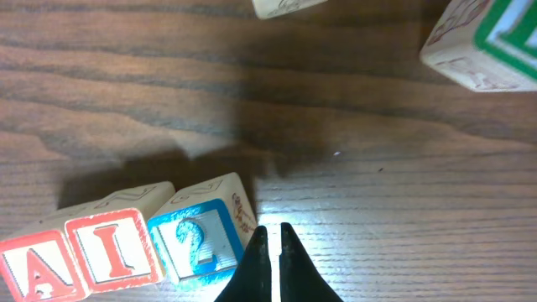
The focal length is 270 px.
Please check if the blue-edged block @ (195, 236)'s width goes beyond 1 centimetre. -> Yes
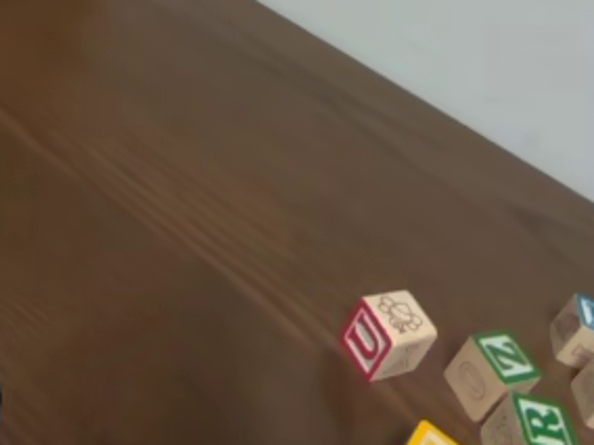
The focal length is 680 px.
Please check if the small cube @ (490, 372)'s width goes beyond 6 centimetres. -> No
